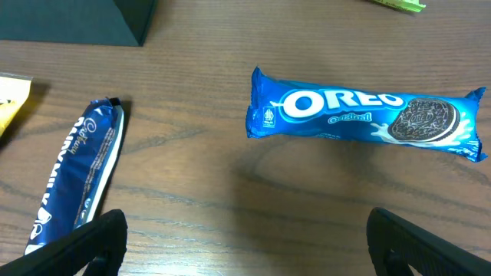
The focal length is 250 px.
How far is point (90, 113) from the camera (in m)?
0.21
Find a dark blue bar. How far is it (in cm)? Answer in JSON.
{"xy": [77, 172], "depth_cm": 19.2}
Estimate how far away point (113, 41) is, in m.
0.26
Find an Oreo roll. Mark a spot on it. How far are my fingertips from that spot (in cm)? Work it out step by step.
Where the fingertips would meet: at (242, 228), depth: about 9.5 cm
Oreo roll: at (360, 113), depth: about 18.2 cm
Ahead = object depth - fingertip depth = 18.2 - 9.5 = 8.7 cm
Right of the fingertips: about 8.6 cm
Down from the fingertips: about -5.2 cm
Total distance = sqrt(ahead^2 + right^2 + down^2) = sqrt(8.7^2 + 8.6^2 + (-5.2)^2) = 13.3 cm
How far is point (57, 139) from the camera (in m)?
0.23
